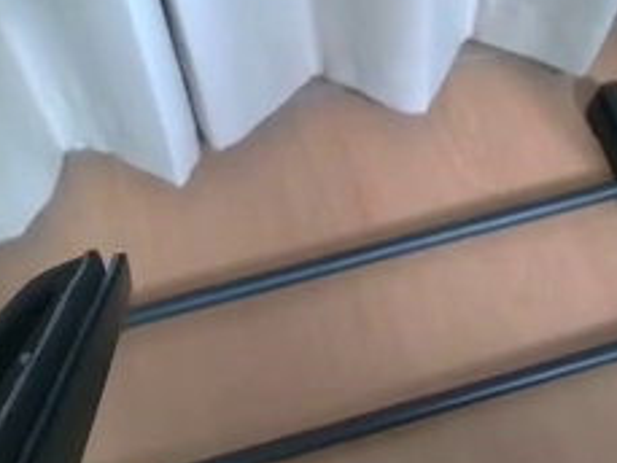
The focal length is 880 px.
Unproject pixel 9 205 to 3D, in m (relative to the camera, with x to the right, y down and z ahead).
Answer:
(-0.281, -0.022, 0.865)

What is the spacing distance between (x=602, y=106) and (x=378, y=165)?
0.246 meters

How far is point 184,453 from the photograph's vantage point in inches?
31.40

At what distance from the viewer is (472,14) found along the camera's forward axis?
0.923 m

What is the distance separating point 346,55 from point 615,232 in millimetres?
324

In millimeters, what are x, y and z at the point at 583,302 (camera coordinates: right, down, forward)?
(271, 70, 842)

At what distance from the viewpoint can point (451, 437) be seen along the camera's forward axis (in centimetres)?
78.9

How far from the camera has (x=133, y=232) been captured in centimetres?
90.8

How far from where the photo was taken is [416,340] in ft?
2.740

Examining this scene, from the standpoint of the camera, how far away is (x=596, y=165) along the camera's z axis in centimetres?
91.5

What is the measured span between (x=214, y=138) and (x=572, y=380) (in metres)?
0.414

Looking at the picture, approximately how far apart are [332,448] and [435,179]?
30.3 cm

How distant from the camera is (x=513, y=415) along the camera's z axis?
793 mm

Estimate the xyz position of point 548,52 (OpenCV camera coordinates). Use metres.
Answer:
(0.255, -0.188, 0.930)

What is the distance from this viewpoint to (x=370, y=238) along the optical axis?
35.07 inches

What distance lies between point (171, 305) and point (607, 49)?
0.559 metres

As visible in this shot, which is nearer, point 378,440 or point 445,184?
point 378,440

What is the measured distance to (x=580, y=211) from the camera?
0.890 meters

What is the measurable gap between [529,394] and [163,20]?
45.9 centimetres
